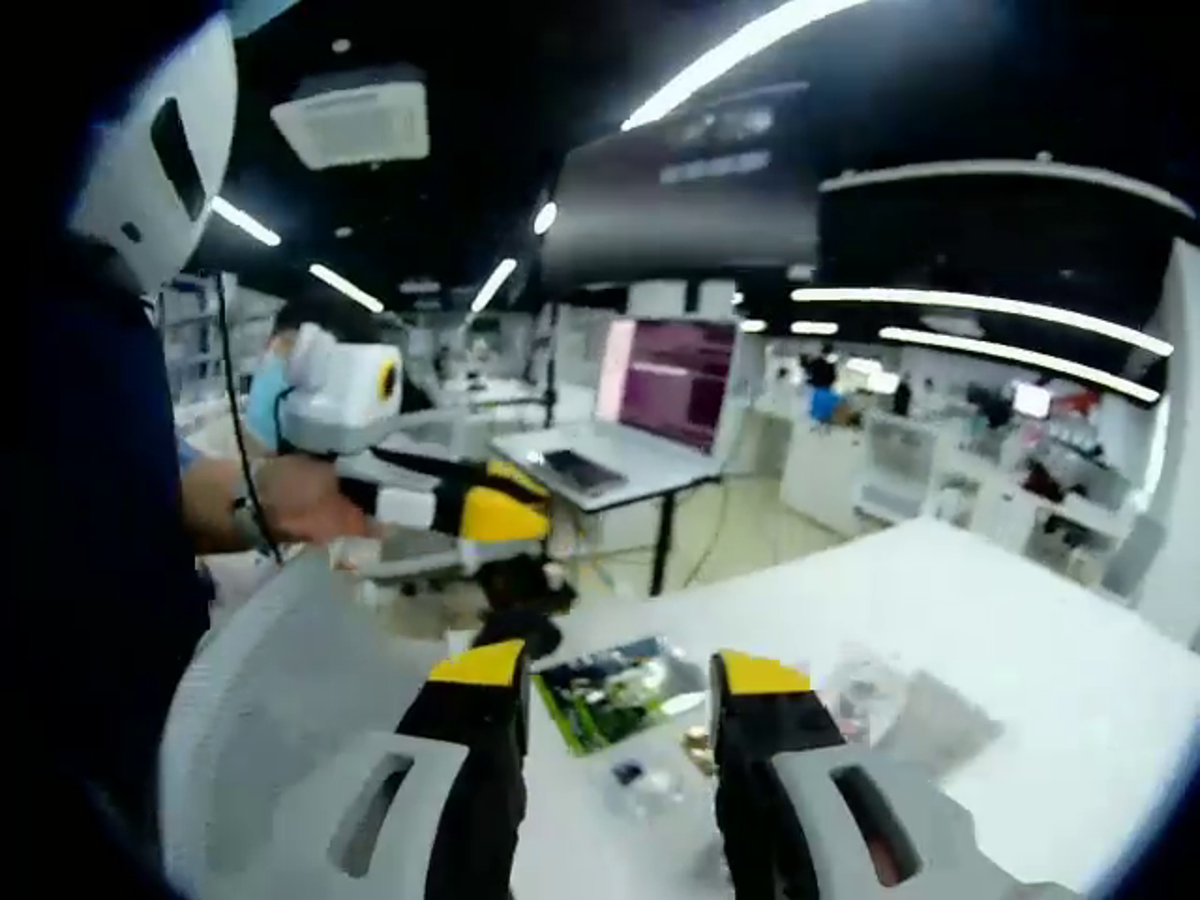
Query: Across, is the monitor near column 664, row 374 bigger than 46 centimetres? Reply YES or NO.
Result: NO.
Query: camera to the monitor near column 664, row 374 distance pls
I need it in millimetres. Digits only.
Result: 703
